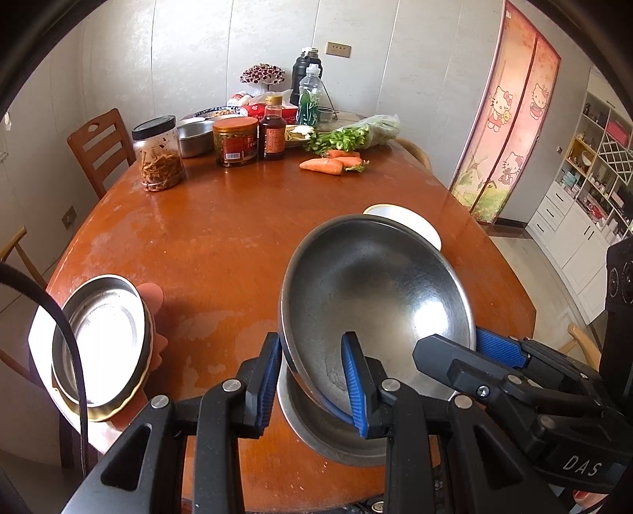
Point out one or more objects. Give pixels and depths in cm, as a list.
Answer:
- table [222,253]: 29.8 cm
- steel bowl [376,293]: 15.3 cm

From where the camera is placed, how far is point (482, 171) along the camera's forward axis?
1.462 metres

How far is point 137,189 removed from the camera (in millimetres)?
393

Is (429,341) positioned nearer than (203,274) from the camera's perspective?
Yes

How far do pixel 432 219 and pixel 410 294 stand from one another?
0.335 meters

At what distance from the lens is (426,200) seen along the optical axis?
0.467 m

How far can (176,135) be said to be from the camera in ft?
1.148

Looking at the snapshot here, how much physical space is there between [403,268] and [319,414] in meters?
0.121

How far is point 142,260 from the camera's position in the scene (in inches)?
10.83

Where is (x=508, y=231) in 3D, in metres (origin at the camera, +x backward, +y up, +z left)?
(-2.019, 0.503, -2.160)

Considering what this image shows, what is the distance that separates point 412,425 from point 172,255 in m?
0.326

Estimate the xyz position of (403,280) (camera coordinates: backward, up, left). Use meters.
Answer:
(-0.154, -0.002, -0.059)

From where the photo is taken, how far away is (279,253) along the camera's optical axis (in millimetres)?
309

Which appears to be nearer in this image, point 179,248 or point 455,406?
point 455,406

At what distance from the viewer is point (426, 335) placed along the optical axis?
0.143 meters

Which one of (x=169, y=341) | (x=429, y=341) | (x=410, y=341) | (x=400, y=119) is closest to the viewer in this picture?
(x=429, y=341)

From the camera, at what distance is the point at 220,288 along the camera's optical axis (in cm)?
26.3

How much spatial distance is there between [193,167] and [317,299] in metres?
0.495
